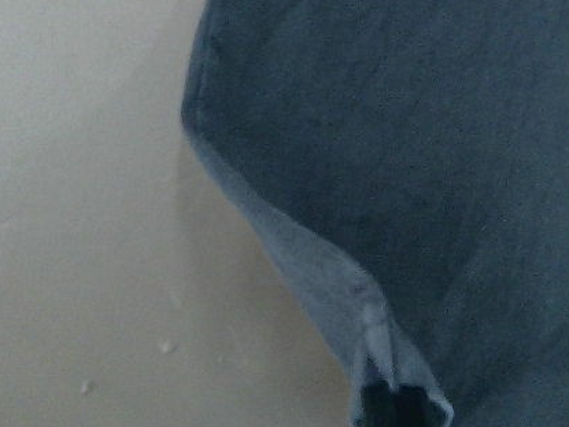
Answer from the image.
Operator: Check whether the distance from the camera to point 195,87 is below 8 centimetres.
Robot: Nope.
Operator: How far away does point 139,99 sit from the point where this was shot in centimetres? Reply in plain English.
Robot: Point 139,99 sits about 19.6 centimetres away.
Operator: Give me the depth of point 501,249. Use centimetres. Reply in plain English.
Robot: Depth: 19.7 centimetres.
